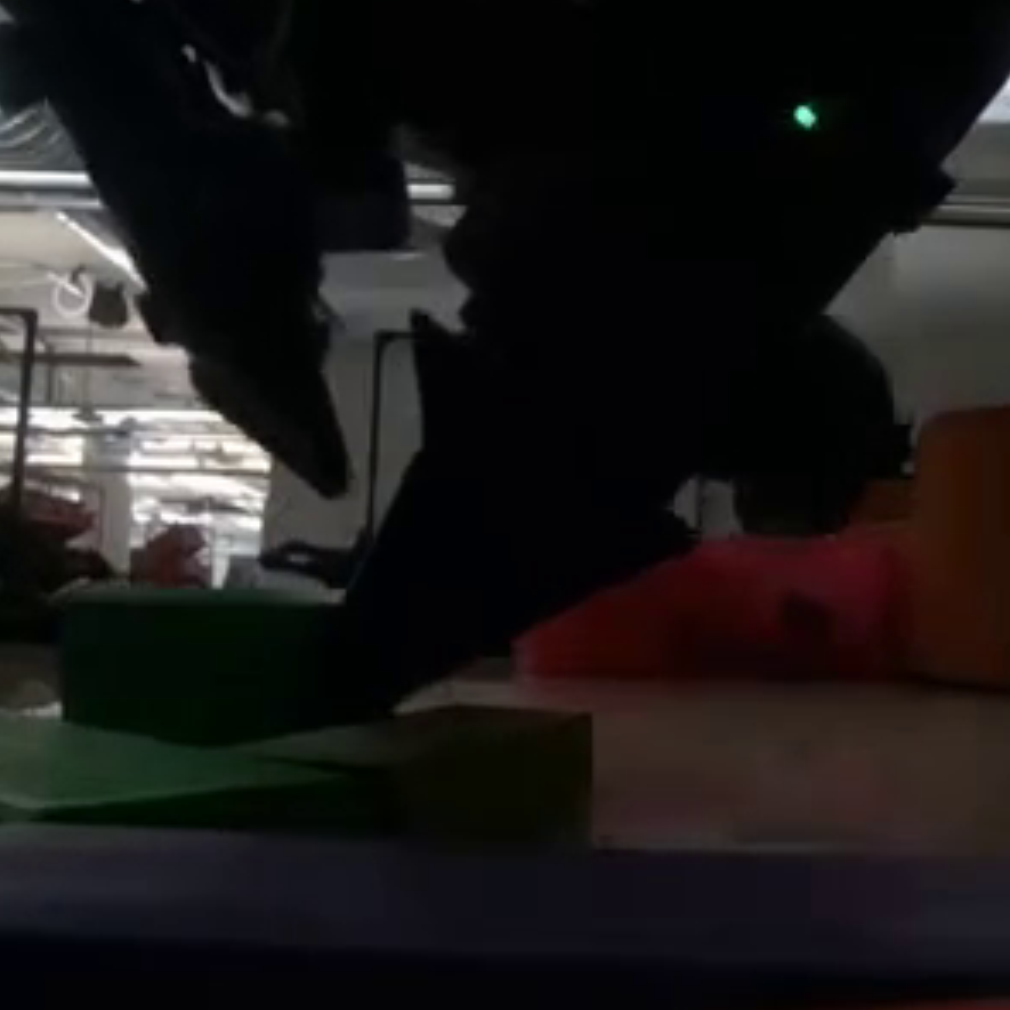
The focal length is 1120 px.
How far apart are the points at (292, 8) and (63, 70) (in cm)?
29.4
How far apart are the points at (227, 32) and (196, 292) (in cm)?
12.3
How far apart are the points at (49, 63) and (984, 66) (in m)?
0.370
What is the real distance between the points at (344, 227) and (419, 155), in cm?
23.7
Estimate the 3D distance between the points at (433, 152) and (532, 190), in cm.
10.4
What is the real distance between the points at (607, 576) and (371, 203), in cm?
28.9
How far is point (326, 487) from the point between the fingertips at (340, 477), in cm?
1.5
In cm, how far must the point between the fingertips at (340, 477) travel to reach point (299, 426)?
2.9
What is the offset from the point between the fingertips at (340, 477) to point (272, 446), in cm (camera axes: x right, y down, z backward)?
-3.0, -1.2, -1.5
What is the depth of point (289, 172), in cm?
35.3
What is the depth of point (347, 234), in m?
0.455
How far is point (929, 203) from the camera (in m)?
0.195
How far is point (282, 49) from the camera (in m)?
0.184
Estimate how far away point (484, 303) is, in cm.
12.1
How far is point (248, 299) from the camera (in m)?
0.395
